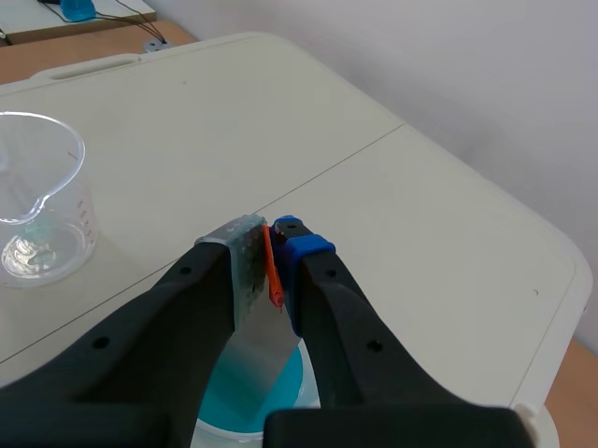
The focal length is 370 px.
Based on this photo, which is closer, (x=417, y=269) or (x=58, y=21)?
(x=417, y=269)

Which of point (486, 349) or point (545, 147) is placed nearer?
point (486, 349)

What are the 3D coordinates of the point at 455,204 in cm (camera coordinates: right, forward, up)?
(17.3, 41.8, 1.9)

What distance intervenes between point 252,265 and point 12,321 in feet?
0.718

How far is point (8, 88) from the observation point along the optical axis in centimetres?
36.0

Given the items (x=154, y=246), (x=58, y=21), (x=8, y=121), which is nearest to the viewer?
(x=8, y=121)

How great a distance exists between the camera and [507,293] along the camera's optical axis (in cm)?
35.7

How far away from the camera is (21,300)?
0.247 meters

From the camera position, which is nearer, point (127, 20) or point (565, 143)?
point (565, 143)

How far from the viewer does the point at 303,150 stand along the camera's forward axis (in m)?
0.415

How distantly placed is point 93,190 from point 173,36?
28.92 inches

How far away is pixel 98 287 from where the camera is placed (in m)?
0.267

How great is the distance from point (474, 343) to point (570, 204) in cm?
35.4

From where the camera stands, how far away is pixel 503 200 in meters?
0.444

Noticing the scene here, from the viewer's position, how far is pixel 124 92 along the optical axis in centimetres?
40.2

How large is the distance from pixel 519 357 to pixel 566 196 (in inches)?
13.00

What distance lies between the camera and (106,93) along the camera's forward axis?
0.393m

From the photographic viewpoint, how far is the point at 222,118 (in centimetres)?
41.7

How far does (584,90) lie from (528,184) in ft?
0.491

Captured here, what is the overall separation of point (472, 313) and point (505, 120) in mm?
343

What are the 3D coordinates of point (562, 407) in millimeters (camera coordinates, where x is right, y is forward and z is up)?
(397, 555, -286)

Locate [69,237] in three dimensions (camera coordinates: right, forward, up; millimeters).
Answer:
(-160, 246, -11)

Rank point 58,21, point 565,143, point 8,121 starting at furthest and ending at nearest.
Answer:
point 58,21
point 565,143
point 8,121
